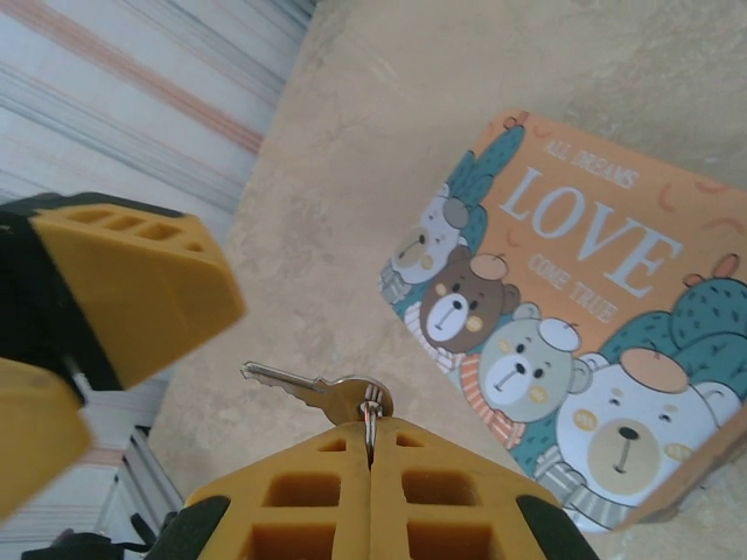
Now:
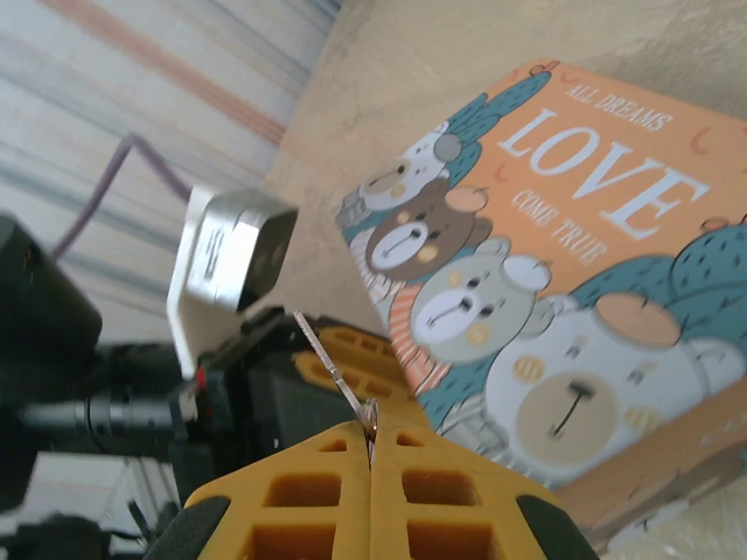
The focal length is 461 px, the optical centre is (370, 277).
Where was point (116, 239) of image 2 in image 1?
hidden
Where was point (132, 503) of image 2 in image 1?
[136, 517]
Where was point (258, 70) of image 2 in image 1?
[231, 79]
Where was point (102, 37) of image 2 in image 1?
[72, 49]
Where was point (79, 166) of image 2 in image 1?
[54, 180]
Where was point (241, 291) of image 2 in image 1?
moved
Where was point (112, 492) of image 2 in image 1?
[103, 510]
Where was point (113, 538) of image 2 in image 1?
[126, 552]
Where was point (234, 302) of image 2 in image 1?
moved
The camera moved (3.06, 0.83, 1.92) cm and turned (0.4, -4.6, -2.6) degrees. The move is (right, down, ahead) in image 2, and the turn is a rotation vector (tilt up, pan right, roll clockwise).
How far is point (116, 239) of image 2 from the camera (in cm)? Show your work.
Same point in image 1: hidden, so can't triangulate
Depth ≈ 63.7 cm
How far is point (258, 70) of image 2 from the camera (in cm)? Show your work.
Same point in image 1: (231, 79)
Lens distortion: small
With the camera's turn undone = (231, 79) rotated by (-0.4, 4.6, 2.6) degrees = (280, 82)
Parallax in x = 280 - 258 = 22 px
Pixels from centre = 280 - 370 = -90 px
Depth = (focal length · move right - pixels from centre · move ahead) / parallax = (461 · 3.06 - (-90) · 1.92) / 22 = (1410.66 - (-172.8)) / 22 = 1583.46 / 22 = 72.0 cm
